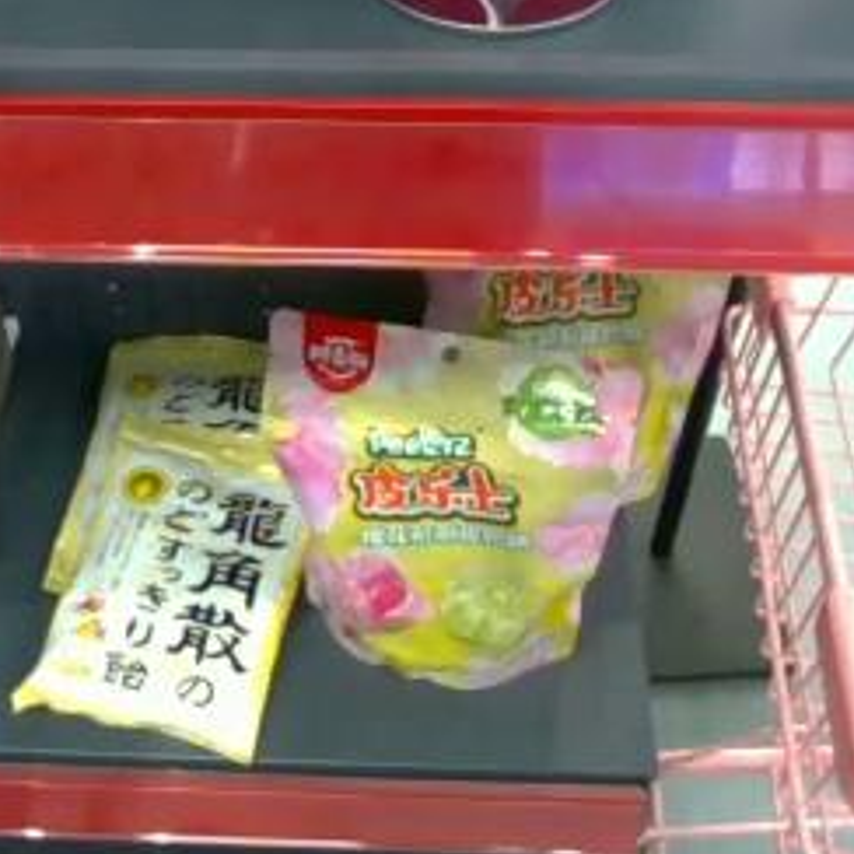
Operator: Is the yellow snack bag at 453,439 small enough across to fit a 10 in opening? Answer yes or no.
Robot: Yes.
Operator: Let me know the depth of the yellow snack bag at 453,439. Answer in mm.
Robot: 522 mm.
